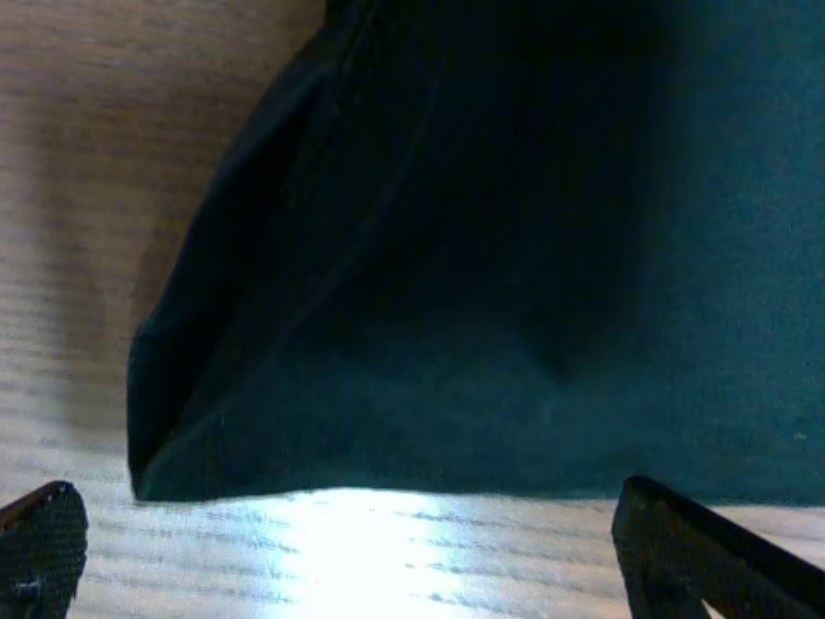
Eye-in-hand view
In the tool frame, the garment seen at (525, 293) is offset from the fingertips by 4.1 cm right, 2.2 cm up and 4.0 cm forward.
